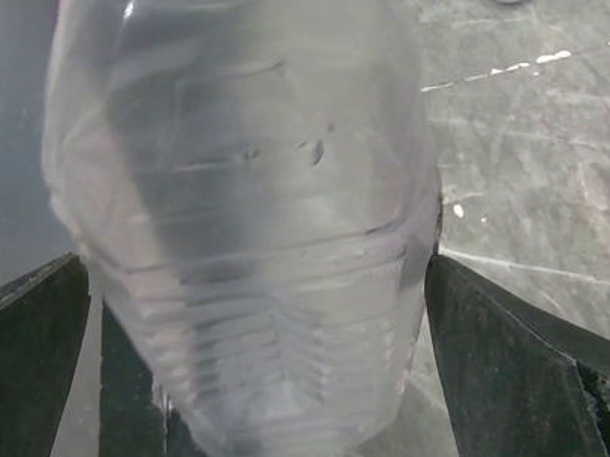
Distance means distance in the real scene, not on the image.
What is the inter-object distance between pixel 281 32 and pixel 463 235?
0.921ft

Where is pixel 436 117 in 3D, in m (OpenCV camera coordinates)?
(0.083, -0.070, 0.373)

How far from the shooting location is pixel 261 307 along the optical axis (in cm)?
12.2

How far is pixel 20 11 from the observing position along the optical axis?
1.782ft

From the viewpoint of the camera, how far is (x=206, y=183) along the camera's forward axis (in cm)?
10.0

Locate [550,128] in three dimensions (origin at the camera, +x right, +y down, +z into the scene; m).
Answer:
(0.143, -0.059, 0.347)

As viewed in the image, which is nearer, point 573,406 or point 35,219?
point 573,406

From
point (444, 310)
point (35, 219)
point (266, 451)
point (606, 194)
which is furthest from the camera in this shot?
point (35, 219)

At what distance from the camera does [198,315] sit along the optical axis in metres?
0.122

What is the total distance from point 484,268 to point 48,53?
0.415 m

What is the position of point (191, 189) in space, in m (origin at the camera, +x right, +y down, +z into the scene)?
(-0.020, -0.007, 0.101)

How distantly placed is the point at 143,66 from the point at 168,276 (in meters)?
0.043

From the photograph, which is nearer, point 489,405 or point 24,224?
point 489,405

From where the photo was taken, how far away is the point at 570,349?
0.292 feet

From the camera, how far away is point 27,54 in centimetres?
52.2

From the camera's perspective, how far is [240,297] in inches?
4.72

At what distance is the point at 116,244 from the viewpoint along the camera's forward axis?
0.367 ft

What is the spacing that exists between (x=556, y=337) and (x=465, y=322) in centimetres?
2.8

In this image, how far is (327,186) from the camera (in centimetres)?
10.4

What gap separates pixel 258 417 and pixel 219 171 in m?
0.074

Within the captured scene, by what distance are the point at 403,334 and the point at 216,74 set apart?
8.3cm

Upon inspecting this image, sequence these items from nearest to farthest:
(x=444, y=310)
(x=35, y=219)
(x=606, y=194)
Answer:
(x=444, y=310) < (x=606, y=194) < (x=35, y=219)

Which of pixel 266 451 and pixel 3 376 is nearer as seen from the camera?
pixel 3 376
